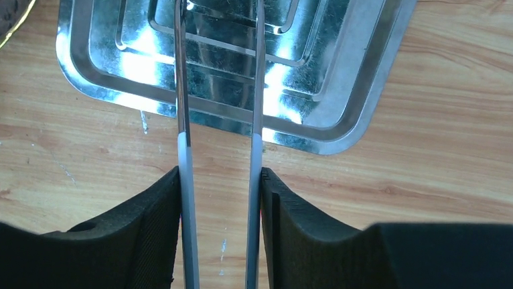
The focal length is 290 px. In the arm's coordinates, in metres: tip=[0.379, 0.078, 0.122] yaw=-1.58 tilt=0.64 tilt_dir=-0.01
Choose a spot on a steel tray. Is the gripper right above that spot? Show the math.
Steel tray: pixel (355, 78)
Where the gripper would land: (227, 132)
Gap right in the picture ≈ 0.106 m
Gap up in the picture ≈ 0.046 m
Picture right, in the arm's axes = (cos(yaw), sin(yaw)) = (cos(-1.58), sin(-1.58)) = (-0.009, -1.000)
Picture up, in the arm's axes = (-sin(yaw), cos(yaw)) = (1.000, -0.009)
Move = gap right × picture right + gap up × picture up = 0.106 × (-0.009, -1.000) + 0.046 × (1.000, -0.009) = (0.045, -0.106) m
New position = tip + move = (0.379, 0.078) + (0.045, -0.106) = (0.424, -0.028) m
Distance to move = √(0.045² + (-0.106)²) = 0.115 m
Lined up (within 0.02 m)? 0.115 ≥ 0.02, so no
